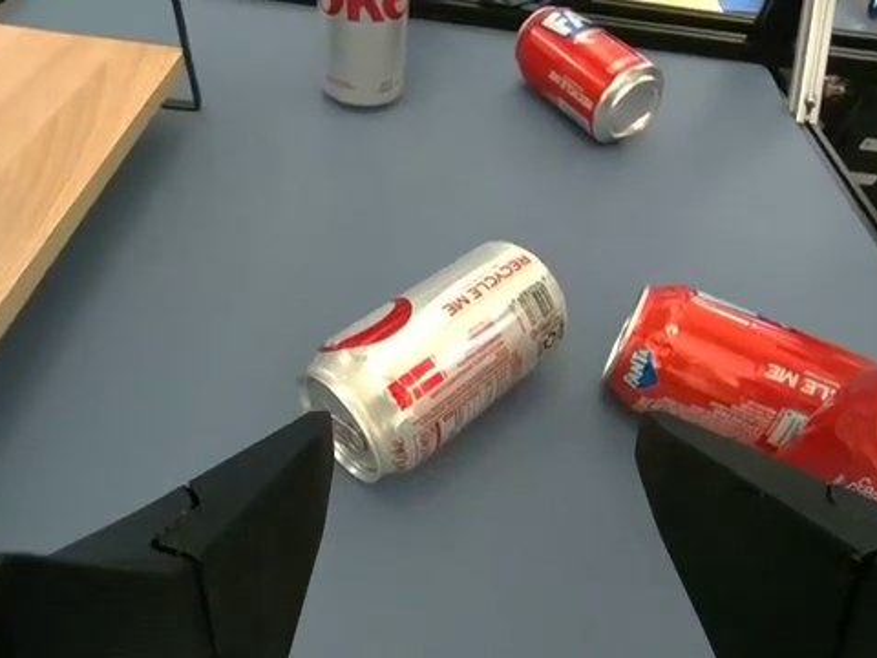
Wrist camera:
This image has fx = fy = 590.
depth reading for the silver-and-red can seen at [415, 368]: 231 mm.
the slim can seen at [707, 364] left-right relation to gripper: Right.
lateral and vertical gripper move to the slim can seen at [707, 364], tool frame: Right 110 mm; down 44 mm.
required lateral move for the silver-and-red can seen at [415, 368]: Left.
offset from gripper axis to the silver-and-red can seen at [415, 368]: Left 17 mm; down 36 mm.
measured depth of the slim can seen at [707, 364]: 256 mm.
